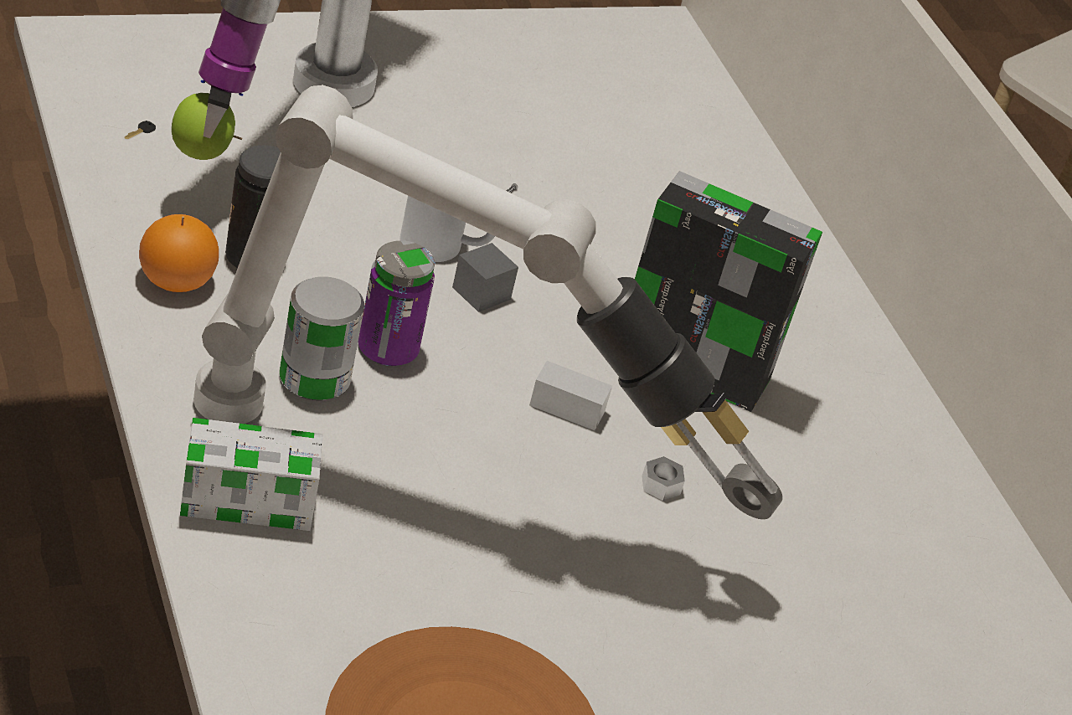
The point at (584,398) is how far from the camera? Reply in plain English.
About 2.21 meters from the camera.
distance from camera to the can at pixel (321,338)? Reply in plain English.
It's roughly 2.13 meters from the lens.
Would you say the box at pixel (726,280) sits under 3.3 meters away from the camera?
Yes
